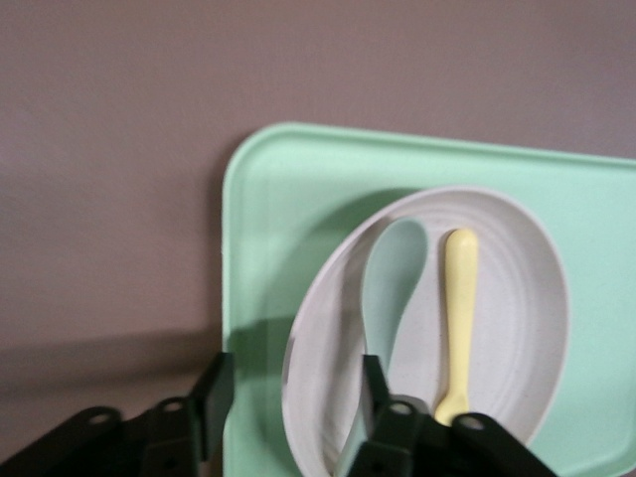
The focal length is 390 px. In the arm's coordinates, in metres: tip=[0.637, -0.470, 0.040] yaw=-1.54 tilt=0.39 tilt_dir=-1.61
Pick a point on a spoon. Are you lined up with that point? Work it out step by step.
Spoon: at (462, 243)
Where the gripper would land: (288, 376)
Offset right in the picture ≈ 0.106 m
Offset up in the picture ≈ 0.054 m
Picture right, in the arm's axes = (cos(yaw), sin(yaw)) = (cos(-1.54), sin(-1.54)) = (0.031, -1.000)
Picture up, in the arm's axes = (-sin(yaw), cos(yaw)) = (1.000, 0.031)
Move = offset right × picture right + offset up × picture up = 0.106 × (0.031, -1.000) + 0.054 × (1.000, 0.031) = (0.057, -0.104) m
Goal = tip + move = (0.637, -0.470) + (0.057, -0.104) = (0.694, -0.574) m
Distance to move = √(0.057² + (-0.104)²) = 0.119 m
Lined up (within 0.02 m)? 0.119 ≥ 0.02, so no
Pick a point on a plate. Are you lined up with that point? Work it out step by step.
Plate: at (522, 320)
Where the gripper would land: (288, 376)
Offset right in the picture ≈ 0.164 m
Offset up in the picture ≈ -0.001 m
Picture right, in the arm's axes = (cos(yaw), sin(yaw)) = (cos(-1.54), sin(-1.54)) = (0.031, -1.000)
Picture up, in the arm's axes = (-sin(yaw), cos(yaw)) = (1.000, 0.031)
Move = offset right × picture right + offset up × picture up = 0.164 × (0.031, -1.000) + (-0.001) × (1.000, 0.031) = (0.004, -0.164) m
Goal = tip + move = (0.637, -0.470) + (0.004, -0.164) = (0.641, -0.634) m
Distance to move = √(0.004² + (-0.164)²) = 0.164 m
Lined up (within 0.02 m)? 0.164 ≥ 0.02, so no
